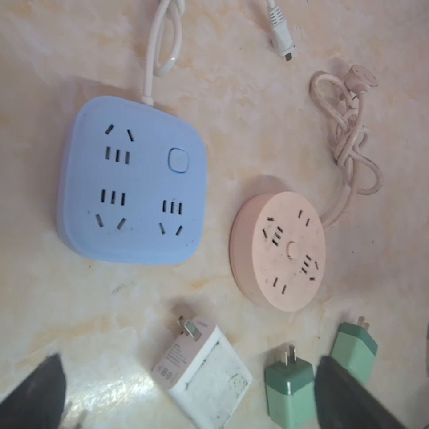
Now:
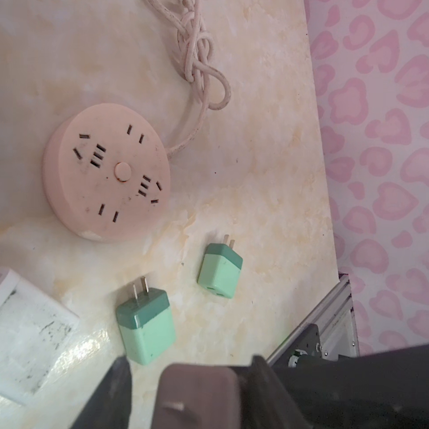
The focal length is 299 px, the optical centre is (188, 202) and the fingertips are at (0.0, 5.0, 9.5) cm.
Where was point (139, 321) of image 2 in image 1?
[290, 388]
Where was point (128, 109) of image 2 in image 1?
[301, 196]
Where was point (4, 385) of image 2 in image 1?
[203, 419]
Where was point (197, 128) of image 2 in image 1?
[346, 210]
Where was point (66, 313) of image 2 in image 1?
[245, 368]
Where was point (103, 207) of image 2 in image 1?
[276, 280]
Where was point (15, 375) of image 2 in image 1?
[211, 413]
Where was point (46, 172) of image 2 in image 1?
[234, 243]
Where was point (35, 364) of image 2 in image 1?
[223, 407]
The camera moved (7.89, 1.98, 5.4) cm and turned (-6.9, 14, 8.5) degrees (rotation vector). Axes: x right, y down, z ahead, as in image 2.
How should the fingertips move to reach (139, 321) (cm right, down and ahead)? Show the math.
In image 1: (290, 388)
Lens distortion: small
Without the rotation = (290, 388) rotated by (6.9, -14, -8.5) degrees = (230, 323)
Shift in x = 230 − 139 = 91 px
Pixels from centre = 230 − 188 = 42 px
Depth = (focal length × move right − pixels from centre × move ahead) ÷ shift = (299 × 7.89 − 42 × 5.4) ÷ 91 = (2359.11 − 226.8) ÷ 91 = 2132.31 ÷ 91 = 23.4 cm
Right of the camera ≈ -3.8 cm
Down from the camera ≈ 8.7 cm
From the fingertips = (right, down, depth) − fingertips = (-3.8, 8.7, 23.4) − (0.0, 5.0, 9.5) = (-3.8, 3.7, 13.9) cm
Between the fingers? no
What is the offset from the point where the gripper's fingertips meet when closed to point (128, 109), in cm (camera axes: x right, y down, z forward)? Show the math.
In image 1: (301, 196)
Lens distortion: small
Without the rotation = (301, 196) rotated by (6.9, -14, -8.5) degrees = (220, 150)
Shift in x = 220 − 128 = 92 px
Pixels from centre = 220 − 188 = 32 px
Depth = (focal length × move right − pixels from centre × move ahead) ÷ shift = (299 × 7.89 − 32 × 5.4) ÷ 92 = (2359.11 − 172.8) ÷ 92 = 2186.31 ÷ 92 = 23.8 cm
Right of the camera ≈ -4.8 cm
Down from the camera ≈ -7.0 cm
From the fingertips = (right, down, depth) − fingertips = (-4.8, -7.0, 23.8) − (0.0, 5.0, 9.5) = (-4.8, -12.0, 14.3) cm
Between the fingers? no
